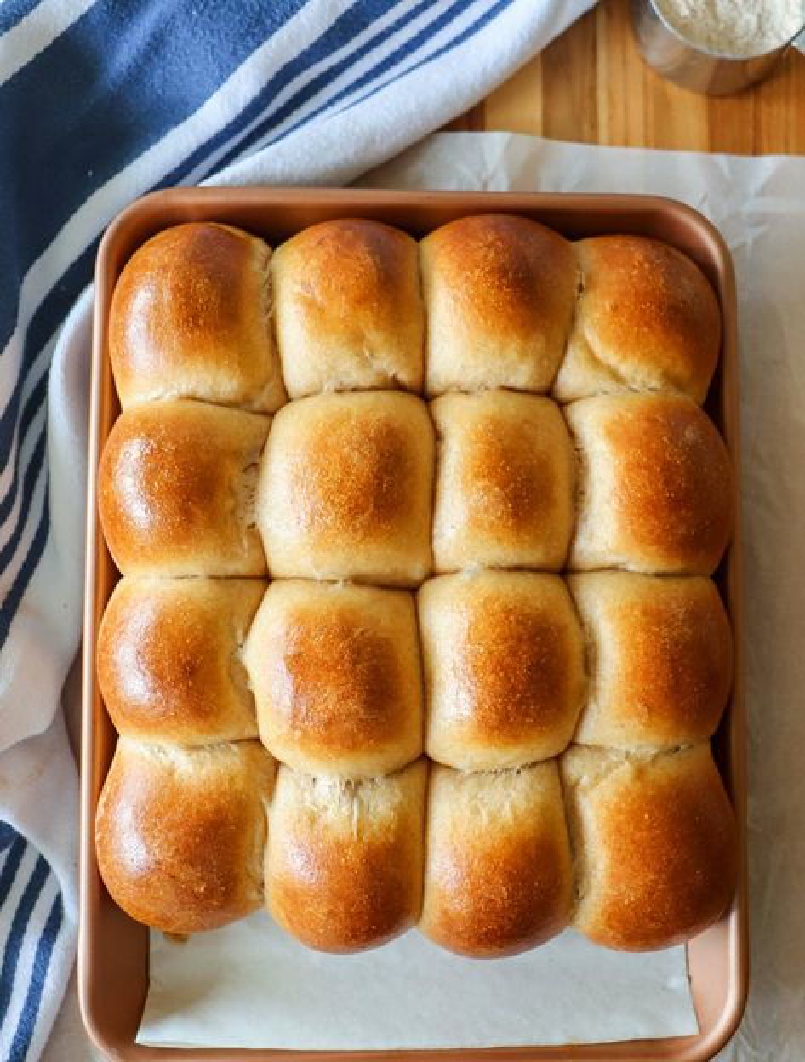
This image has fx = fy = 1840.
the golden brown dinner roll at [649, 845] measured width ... 59mm
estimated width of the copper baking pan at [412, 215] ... 250mm
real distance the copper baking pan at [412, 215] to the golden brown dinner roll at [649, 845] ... 255mm
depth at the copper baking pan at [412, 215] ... 711mm
